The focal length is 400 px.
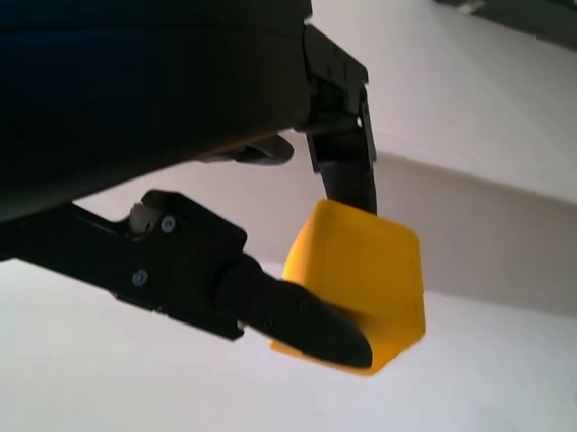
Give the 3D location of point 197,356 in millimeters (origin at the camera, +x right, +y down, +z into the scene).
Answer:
(-70, 109, 306)

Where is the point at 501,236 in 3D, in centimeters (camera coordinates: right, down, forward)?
(23.7, 2.3, 45.1)

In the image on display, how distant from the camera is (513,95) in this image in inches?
18.50

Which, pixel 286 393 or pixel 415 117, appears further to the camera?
pixel 415 117

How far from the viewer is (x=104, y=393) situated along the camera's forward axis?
29.1cm

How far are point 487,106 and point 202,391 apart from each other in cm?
42.3

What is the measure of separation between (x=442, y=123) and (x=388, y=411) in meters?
0.302

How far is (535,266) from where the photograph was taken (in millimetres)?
455

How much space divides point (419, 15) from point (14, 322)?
0.494 m

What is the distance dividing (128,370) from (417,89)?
0.396m

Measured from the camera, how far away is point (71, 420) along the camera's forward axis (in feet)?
0.930

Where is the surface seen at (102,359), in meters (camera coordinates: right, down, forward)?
(-0.140, 0.108, 0.294)

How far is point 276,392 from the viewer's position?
1.036ft

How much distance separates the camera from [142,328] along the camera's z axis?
11.88 inches

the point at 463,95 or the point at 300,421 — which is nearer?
the point at 300,421

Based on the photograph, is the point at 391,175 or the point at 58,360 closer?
the point at 58,360

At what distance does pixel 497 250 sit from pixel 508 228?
0.099 ft

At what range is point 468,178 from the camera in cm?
44.7

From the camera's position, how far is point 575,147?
47.8 cm

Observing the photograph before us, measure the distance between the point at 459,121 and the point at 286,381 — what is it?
1.102ft

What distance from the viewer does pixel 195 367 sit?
30.5cm
